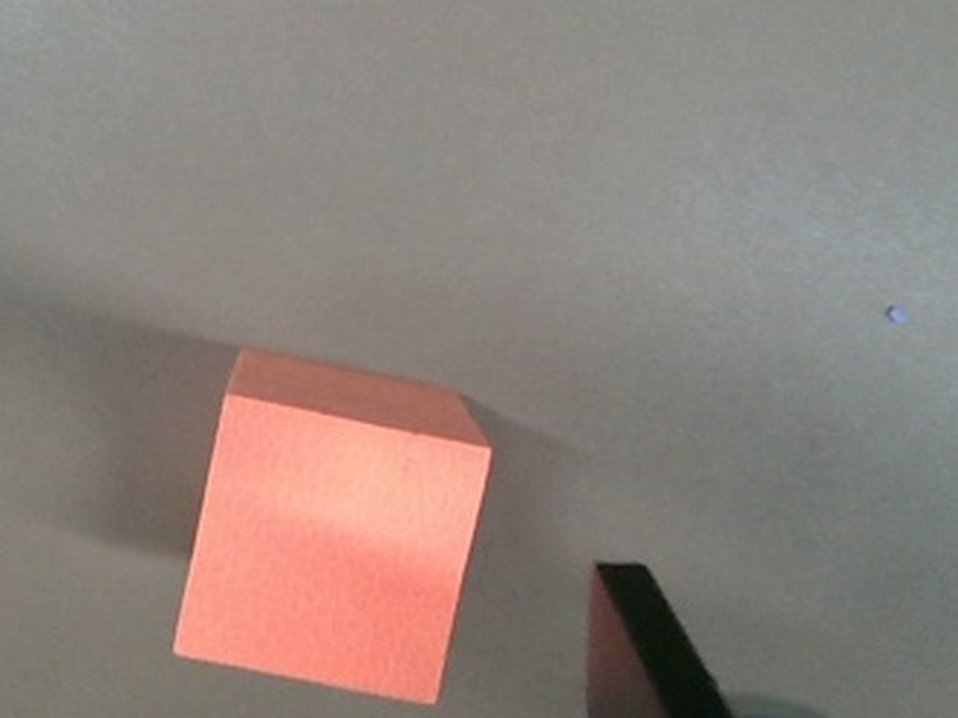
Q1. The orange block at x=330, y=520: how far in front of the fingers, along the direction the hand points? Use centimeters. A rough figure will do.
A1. 8 cm

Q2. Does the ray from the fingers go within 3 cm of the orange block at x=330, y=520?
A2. yes

